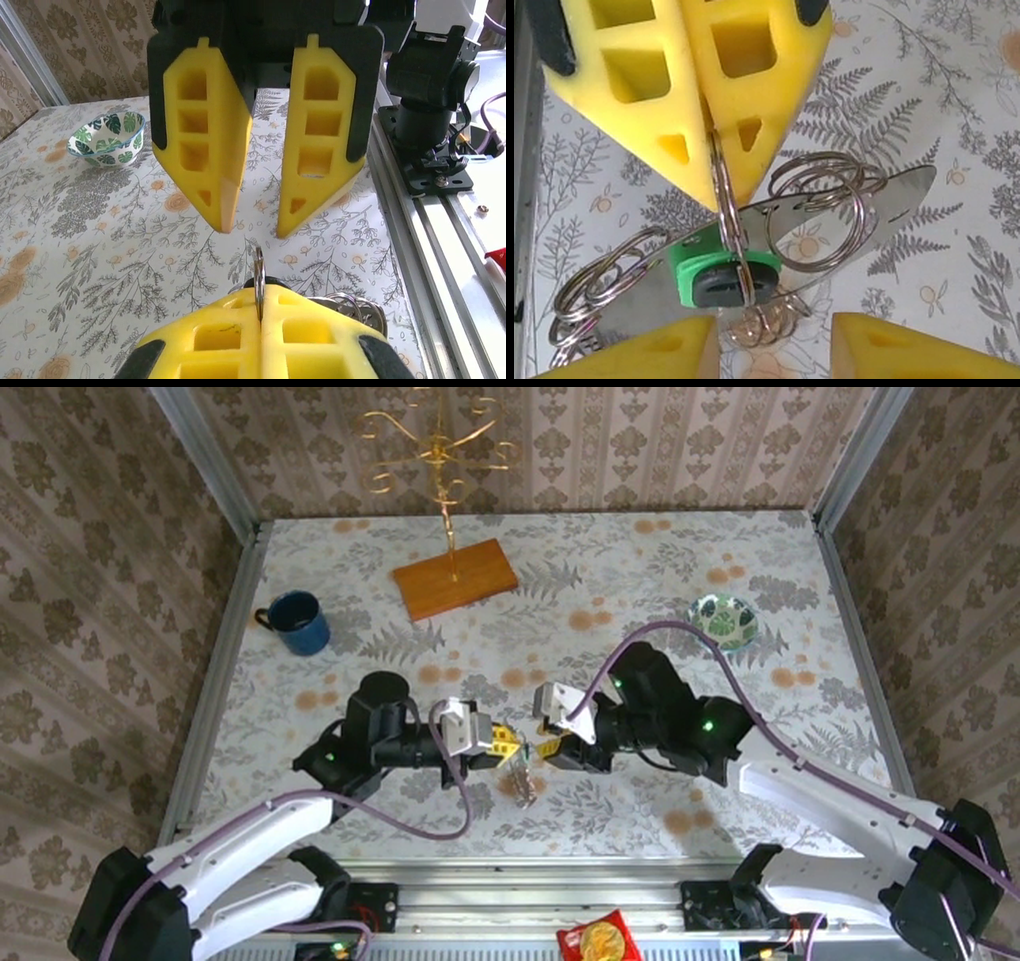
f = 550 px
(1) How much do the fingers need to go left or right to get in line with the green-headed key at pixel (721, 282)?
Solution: Just about 1.1cm left.
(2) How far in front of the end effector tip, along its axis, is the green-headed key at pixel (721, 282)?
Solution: Estimated 1.8cm.
